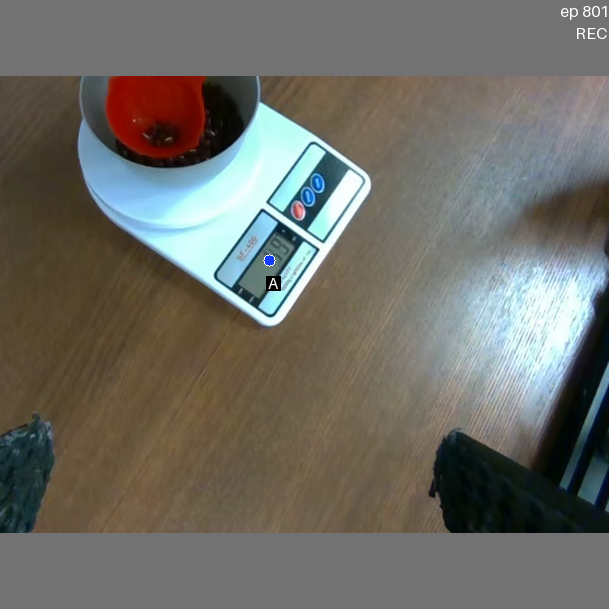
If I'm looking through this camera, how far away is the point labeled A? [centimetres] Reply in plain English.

It's roughly 32 cm from the lens.

